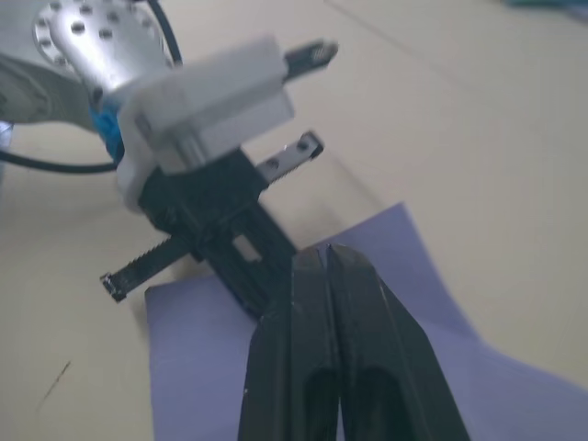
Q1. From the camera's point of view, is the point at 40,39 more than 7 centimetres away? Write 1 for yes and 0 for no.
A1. 1

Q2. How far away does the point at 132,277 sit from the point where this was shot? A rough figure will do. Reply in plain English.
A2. Somewhere near 15 centimetres.

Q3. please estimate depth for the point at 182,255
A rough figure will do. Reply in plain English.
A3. Somewhere near 16 centimetres.

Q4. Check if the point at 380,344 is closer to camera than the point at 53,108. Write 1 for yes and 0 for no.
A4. 1

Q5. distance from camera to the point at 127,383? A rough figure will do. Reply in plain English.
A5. It's about 17 centimetres away.

